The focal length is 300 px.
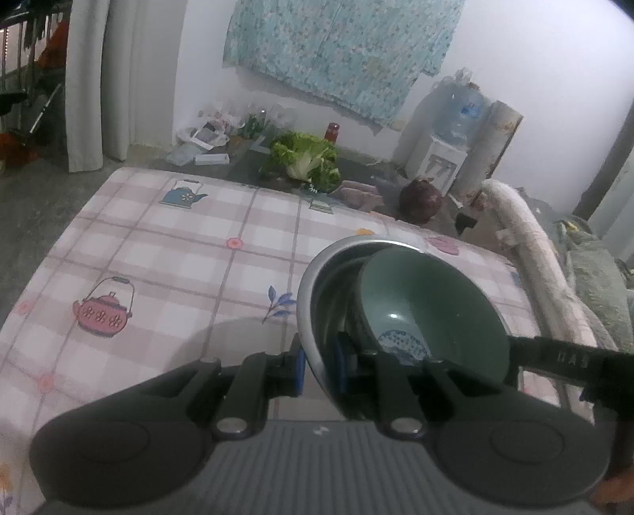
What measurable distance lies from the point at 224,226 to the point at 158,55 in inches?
55.01

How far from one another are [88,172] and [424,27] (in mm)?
2104

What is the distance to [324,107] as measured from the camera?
1762 mm

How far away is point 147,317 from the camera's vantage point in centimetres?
25.5

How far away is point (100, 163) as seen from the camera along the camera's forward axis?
1138 mm

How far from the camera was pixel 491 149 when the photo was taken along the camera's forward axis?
1604mm

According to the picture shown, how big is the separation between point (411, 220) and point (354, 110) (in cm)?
147.6

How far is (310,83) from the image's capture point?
163.9 centimetres

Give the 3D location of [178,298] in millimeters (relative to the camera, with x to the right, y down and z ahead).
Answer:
(-148, 31, 284)

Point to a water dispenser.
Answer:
(444,155)

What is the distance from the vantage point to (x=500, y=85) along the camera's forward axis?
139.7cm

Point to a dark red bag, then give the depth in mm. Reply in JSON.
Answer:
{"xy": [420, 200], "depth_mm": 592}

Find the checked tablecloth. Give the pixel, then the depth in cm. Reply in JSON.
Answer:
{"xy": [178, 246], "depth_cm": 33.2}

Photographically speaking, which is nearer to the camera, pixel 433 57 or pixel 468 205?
pixel 433 57

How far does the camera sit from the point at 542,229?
0.583 metres

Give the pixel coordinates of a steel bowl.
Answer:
(313, 289)

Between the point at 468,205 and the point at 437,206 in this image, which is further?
the point at 468,205

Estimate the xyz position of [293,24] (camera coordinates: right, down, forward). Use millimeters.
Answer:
(-162, -1515, 1358)

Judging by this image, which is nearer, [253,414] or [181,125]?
[253,414]

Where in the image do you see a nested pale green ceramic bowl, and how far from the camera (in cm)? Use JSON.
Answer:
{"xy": [428, 301], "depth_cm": 20.7}

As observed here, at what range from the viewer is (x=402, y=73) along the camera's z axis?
153.0cm

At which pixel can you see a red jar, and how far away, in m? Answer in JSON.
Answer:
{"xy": [332, 132], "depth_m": 1.731}

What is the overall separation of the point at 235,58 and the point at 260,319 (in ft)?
6.502
